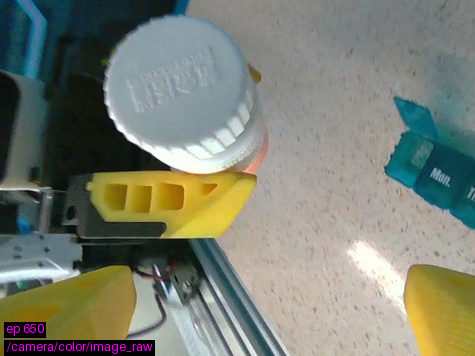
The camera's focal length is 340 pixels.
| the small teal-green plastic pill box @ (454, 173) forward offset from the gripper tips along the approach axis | 132 millimetres |
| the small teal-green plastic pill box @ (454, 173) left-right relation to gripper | right |
